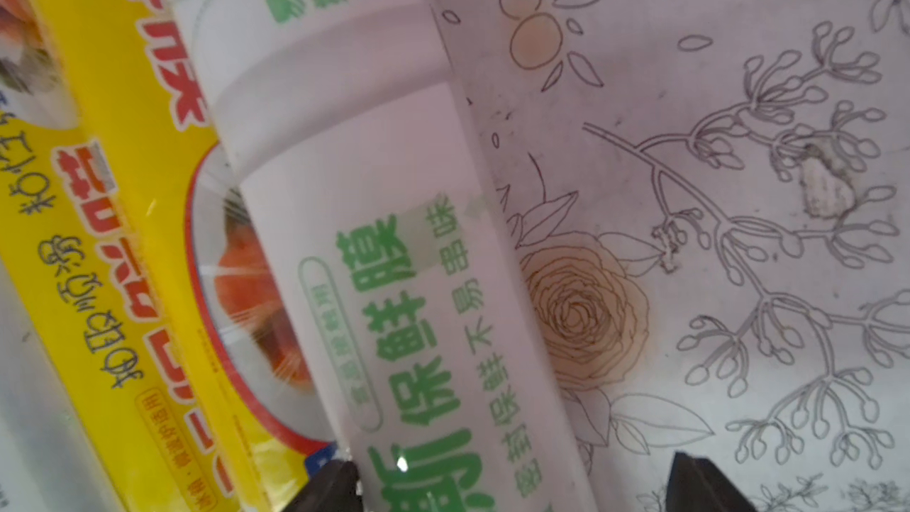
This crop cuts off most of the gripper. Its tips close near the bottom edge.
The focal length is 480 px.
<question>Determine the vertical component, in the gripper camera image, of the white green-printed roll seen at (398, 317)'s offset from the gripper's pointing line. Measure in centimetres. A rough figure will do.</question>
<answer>up by 4 cm</answer>
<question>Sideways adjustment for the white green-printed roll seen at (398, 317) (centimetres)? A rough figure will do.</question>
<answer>left by 2 cm</answer>
